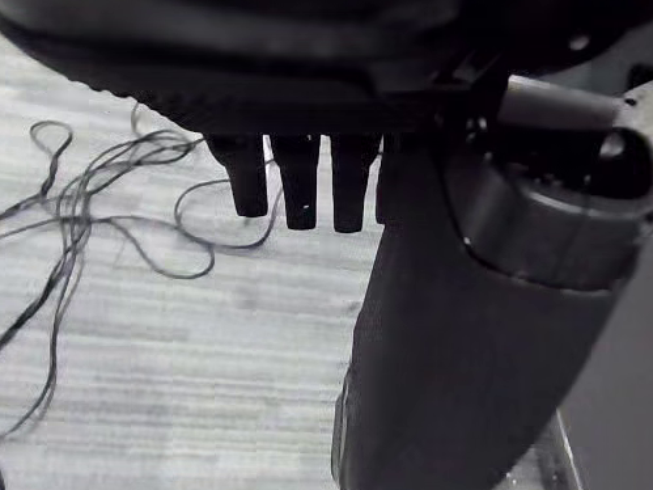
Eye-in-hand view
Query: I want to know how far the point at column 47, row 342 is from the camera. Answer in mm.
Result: I'd say 655 millimetres.
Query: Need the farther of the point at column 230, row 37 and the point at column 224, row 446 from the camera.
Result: The point at column 224, row 446, it's more distant.
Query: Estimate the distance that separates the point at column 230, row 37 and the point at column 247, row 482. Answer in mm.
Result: My estimate is 641 millimetres.
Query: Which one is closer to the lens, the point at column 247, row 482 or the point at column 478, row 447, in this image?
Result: the point at column 478, row 447
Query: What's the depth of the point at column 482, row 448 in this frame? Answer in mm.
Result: I'd estimate 73 millimetres.
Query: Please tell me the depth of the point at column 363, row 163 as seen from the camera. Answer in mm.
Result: 108 millimetres, roughly.
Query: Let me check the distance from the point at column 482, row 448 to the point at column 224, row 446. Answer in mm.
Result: Around 607 millimetres, point to point.
